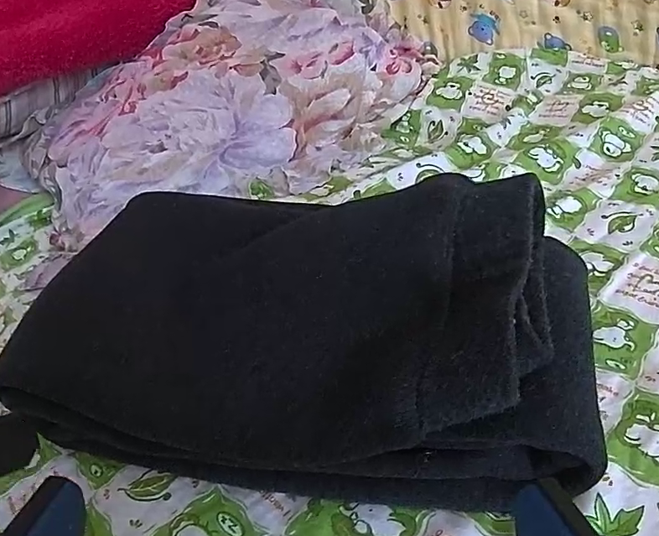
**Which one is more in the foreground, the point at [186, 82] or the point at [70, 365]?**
Out of the point at [186, 82] and the point at [70, 365], closest to the camera is the point at [70, 365].

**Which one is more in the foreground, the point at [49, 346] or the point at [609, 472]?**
Out of the point at [49, 346] and the point at [609, 472], closest to the camera is the point at [609, 472].

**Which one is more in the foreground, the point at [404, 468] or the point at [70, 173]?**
Out of the point at [404, 468] and the point at [70, 173], closest to the camera is the point at [404, 468].

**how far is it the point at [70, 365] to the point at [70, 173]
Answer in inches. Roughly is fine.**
The straight-line distance between the point at [70, 365] and the point at [70, 173] is 12 inches.

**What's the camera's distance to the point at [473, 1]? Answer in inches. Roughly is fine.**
In camera coordinates, the point at [473, 1] has a depth of 19 inches.

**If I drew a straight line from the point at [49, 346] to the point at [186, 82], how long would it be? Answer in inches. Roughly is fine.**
The estimated distance from the point at [186, 82] to the point at [49, 346] is 13 inches.

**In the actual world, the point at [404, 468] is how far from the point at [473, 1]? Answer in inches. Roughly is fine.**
A straight line from the point at [404, 468] to the point at [473, 1] would be 20 inches long.

